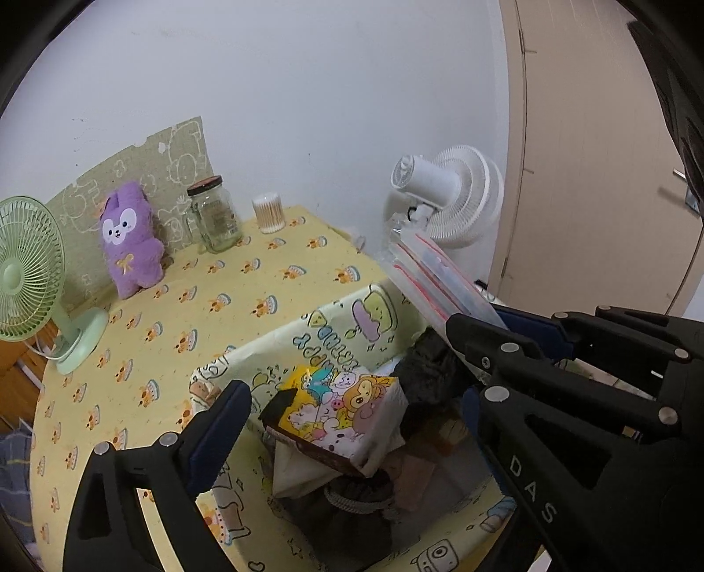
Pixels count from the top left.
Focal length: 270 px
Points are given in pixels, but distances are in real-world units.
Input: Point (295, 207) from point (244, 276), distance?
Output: Around 27.6 cm
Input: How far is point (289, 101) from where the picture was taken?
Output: Around 46.5 cm
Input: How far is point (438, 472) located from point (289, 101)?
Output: Around 68.6 cm
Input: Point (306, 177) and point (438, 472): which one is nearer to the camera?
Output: Point (438, 472)
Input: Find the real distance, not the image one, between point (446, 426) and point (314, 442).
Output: Around 9.5 cm
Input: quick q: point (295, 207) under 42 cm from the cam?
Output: No
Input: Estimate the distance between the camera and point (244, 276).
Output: Around 40.1 cm
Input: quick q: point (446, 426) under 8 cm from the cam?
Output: No
